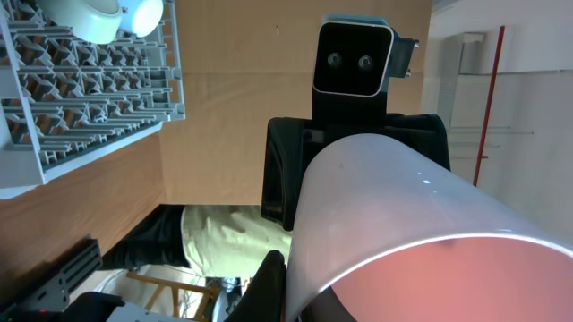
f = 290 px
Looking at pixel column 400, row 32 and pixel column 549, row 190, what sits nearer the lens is pixel column 400, row 32.
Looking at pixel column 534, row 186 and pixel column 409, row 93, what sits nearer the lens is pixel column 409, row 93.
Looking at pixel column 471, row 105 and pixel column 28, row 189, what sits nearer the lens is pixel column 28, row 189.
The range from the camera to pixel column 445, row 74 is 3.10 meters.
